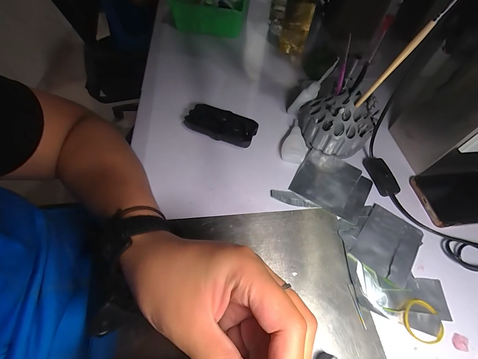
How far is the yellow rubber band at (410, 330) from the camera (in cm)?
24.5
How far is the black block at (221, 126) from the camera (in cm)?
37.4
